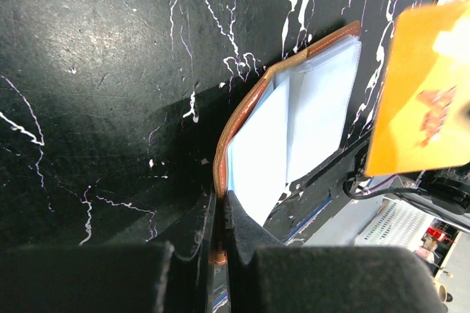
From the fingertips, the distance to the yellow-gold plastic VIP card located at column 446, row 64 comes to 114 mm.
